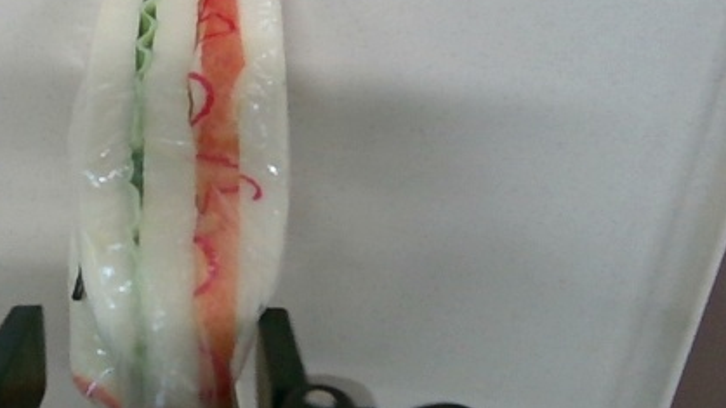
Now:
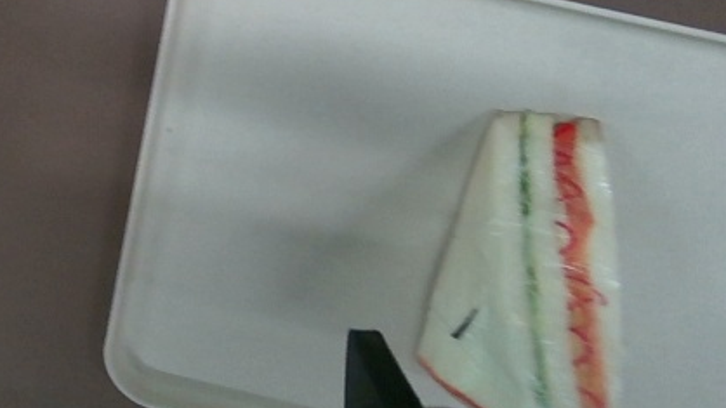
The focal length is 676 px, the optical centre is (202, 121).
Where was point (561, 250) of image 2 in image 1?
[193, 118]
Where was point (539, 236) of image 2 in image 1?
[159, 101]
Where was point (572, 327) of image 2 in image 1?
[196, 237]
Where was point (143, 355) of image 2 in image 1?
out of view
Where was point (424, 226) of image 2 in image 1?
[57, 135]
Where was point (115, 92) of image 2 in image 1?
out of view
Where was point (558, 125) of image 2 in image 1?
out of view
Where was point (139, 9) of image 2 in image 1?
out of view
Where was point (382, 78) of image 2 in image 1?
out of view
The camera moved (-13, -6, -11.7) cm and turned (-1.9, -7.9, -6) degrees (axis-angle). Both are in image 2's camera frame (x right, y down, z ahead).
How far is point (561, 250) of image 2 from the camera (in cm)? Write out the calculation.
Same point in image 1: (193, 118)
Lens distortion: small
Without the rotation = (193, 118) rotated by (1.9, 7.9, 6) degrees = (288, 99)
Parallax in x = 288 - 561 = -273 px
Pixels from centre = 288 - 202 = 86 px
Depth = (focal length × move right - pixels from centre × move ahead) / parallax = (676 × (-13) - 86 × (-11.7)) / (-273) = (-8788 - (-1006.2)) / (-273) = -7781.8 / (-273) = 28.5 cm
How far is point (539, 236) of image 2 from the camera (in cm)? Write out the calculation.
Same point in image 1: (159, 101)
Lens distortion: small
Without the rotation = (159, 101) rotated by (1.9, 7.9, 6) degrees = (256, 79)
Parallax in x = 256 - 539 = -283 px
Pixels from centre = 256 - 202 = 54 px
Depth = (focal length × move right - pixels from centre × move ahead) / parallax = (676 × (-13) - 54 × (-11.7)) / (-283) = (-8788 - (-631.8)) / (-283) = -8156.2 / (-283) = 28.8 cm
